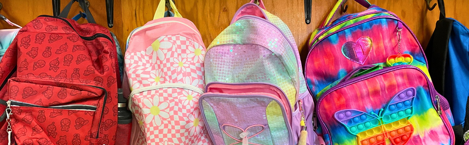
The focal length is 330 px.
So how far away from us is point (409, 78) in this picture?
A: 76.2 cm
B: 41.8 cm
A: 76.2 cm
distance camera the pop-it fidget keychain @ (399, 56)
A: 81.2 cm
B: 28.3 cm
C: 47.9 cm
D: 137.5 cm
A: 81.2 cm
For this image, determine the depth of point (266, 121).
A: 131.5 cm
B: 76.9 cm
B: 76.9 cm
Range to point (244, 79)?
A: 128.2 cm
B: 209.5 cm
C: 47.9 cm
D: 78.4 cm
D: 78.4 cm
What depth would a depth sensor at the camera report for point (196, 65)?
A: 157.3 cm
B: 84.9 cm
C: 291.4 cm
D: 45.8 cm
B: 84.9 cm
